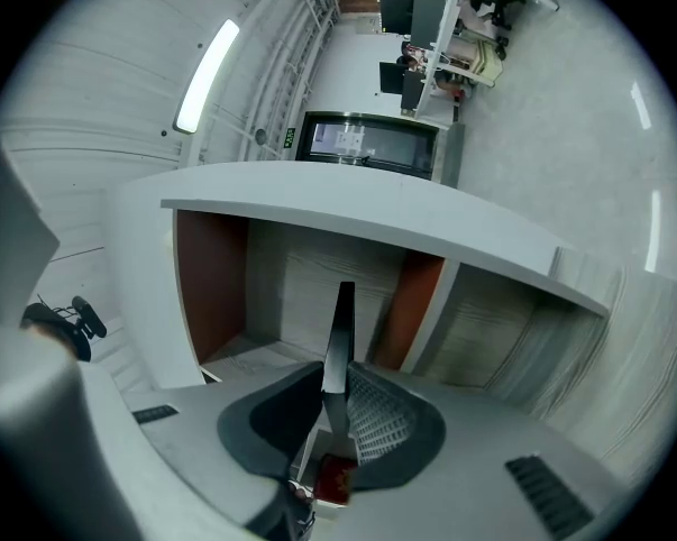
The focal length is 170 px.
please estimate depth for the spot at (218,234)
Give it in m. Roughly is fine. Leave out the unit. 0.22
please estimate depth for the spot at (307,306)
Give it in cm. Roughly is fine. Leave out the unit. 29
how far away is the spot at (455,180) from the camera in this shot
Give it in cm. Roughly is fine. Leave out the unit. 196
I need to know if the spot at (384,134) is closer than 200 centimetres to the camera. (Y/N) N.
